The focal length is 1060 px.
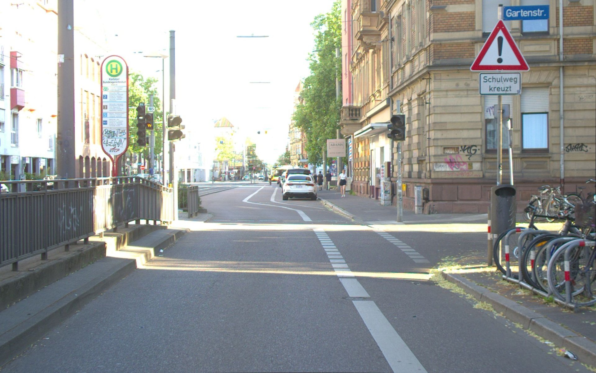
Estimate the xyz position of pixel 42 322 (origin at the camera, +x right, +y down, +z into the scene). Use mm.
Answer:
(-2332, 1272, 9780)

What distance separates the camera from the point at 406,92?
43.2 meters

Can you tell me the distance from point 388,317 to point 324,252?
8.49 meters

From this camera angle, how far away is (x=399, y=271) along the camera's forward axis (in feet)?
55.1

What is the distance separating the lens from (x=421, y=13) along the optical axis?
3932 cm

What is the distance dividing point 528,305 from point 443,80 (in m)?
23.1

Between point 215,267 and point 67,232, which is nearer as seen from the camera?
point 67,232

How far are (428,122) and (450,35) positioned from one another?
470 centimetres

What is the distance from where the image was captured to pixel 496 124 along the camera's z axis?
34251 mm

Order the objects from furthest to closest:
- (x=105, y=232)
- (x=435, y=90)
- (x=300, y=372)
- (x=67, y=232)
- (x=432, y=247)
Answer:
(x=435, y=90) → (x=432, y=247) → (x=105, y=232) → (x=67, y=232) → (x=300, y=372)

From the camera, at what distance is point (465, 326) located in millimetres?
10663

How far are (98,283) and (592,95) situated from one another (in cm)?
2345

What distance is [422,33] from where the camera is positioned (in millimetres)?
39280

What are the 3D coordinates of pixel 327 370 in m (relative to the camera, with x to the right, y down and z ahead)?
(0.24, 1.46, 8.29)

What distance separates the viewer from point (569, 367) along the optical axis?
8.50m

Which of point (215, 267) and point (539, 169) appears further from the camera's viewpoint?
point (539, 169)

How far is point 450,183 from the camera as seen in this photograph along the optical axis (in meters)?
34.1

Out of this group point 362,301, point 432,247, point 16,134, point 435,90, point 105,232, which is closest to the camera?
point 362,301

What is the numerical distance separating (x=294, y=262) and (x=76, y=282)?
559 cm

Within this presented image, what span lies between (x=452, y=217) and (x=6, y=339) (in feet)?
80.7

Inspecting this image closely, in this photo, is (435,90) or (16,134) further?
(16,134)

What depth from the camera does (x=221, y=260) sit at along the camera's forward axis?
18.0 meters

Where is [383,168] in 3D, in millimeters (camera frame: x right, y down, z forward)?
(4460, -732, 54004)
